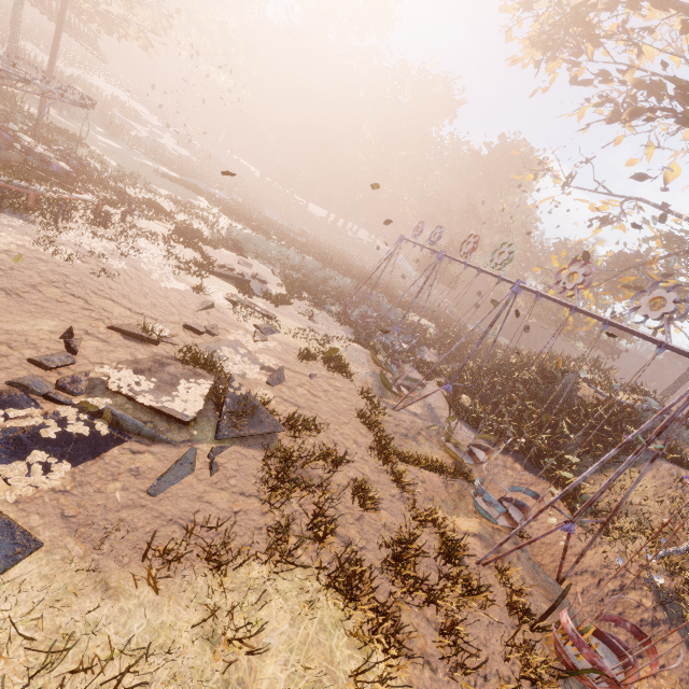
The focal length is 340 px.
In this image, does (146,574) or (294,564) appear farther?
(294,564)

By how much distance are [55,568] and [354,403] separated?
28.6ft

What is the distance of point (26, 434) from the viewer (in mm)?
5105

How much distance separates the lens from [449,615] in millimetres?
6219

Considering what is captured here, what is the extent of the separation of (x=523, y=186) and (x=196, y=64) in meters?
55.9

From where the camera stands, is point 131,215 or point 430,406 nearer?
point 430,406

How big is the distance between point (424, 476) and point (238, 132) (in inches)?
3033

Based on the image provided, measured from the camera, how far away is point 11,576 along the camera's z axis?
3.80m

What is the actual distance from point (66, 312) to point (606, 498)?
18472 mm

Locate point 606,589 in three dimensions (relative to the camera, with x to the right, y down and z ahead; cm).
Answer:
(732, 684, 962)

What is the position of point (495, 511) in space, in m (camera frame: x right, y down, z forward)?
(4.48, 4.96, 10.20)

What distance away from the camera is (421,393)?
1688 cm

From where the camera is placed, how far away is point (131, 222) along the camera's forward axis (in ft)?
53.2

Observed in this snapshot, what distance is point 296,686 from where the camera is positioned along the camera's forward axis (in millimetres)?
4211

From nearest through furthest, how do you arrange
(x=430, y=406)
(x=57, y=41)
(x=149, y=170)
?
(x=430, y=406), (x=57, y=41), (x=149, y=170)

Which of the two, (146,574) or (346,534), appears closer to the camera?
(146,574)

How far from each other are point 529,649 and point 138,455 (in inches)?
309

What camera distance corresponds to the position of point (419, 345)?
923 inches

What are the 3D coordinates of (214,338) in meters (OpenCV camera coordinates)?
(-4.13, -0.19, 10.98)

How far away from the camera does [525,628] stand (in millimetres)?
6711

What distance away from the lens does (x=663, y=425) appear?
6.95 m

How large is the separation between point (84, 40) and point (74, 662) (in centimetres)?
5047

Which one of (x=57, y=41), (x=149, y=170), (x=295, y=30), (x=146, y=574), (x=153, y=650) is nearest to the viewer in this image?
(x=153, y=650)
